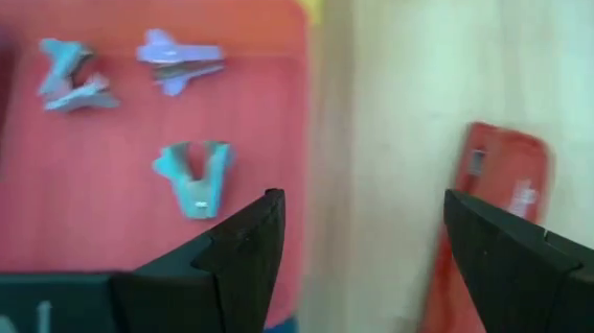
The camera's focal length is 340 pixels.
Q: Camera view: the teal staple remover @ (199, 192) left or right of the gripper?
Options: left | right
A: left
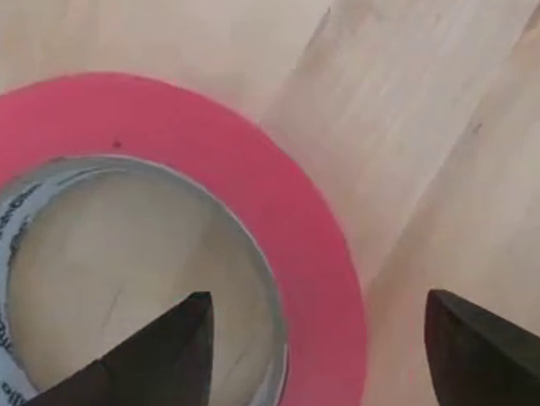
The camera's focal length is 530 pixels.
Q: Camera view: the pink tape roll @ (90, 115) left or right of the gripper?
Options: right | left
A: left
